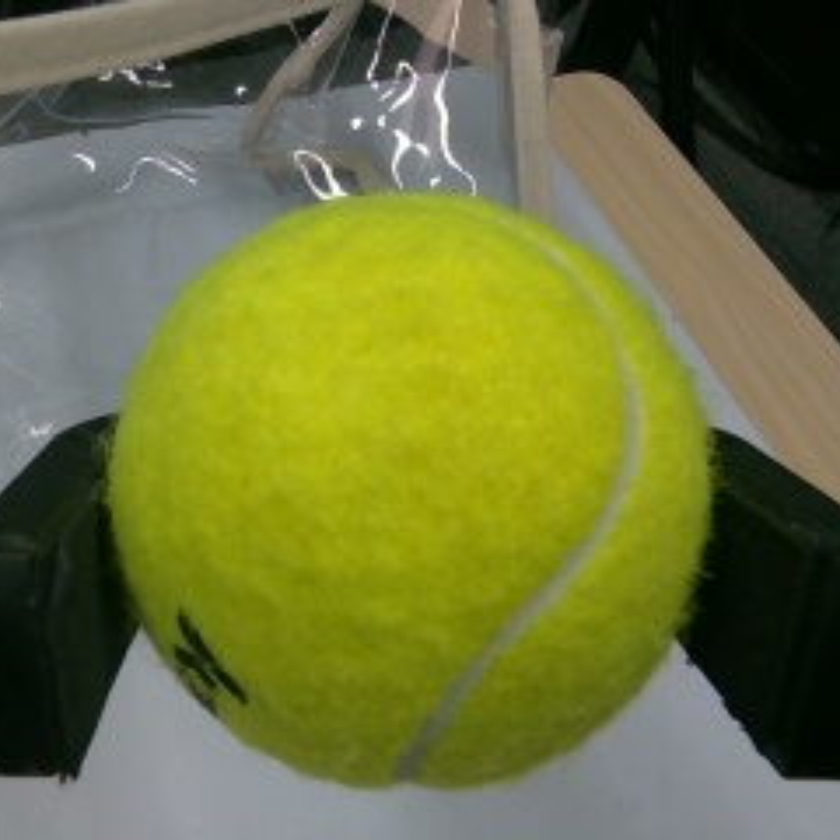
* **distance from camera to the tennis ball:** 6.2 cm
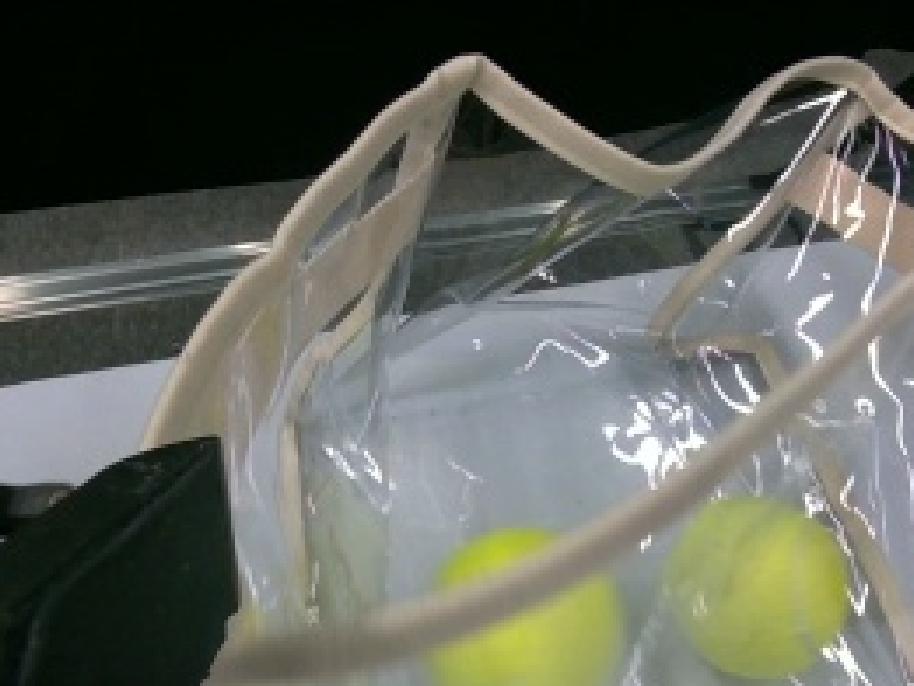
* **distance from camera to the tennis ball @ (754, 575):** 28.2 cm
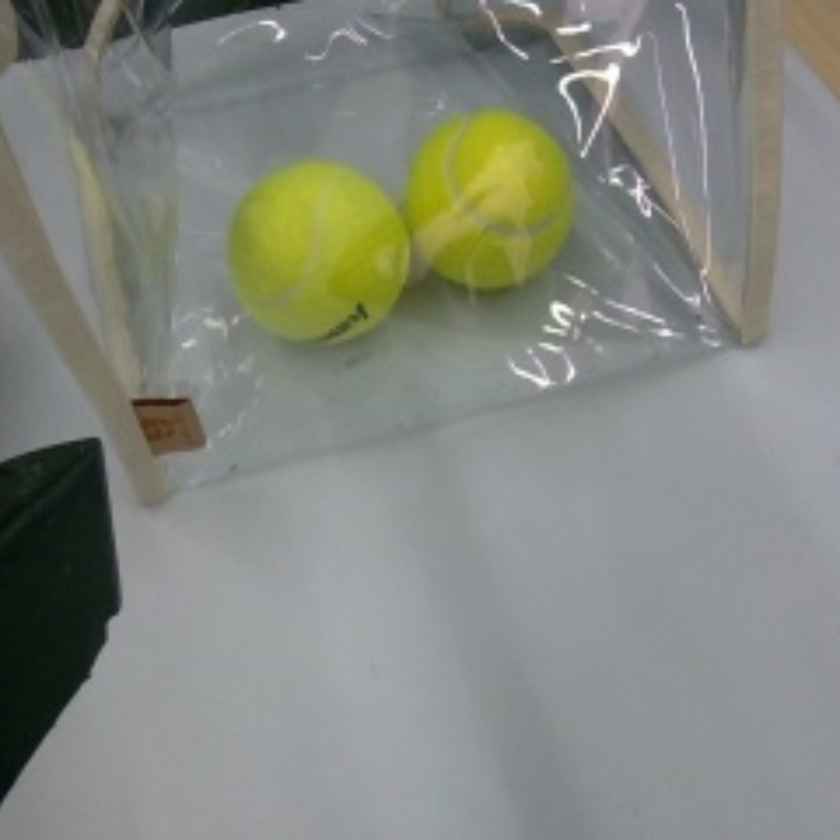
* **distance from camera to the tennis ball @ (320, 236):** 26.5 cm
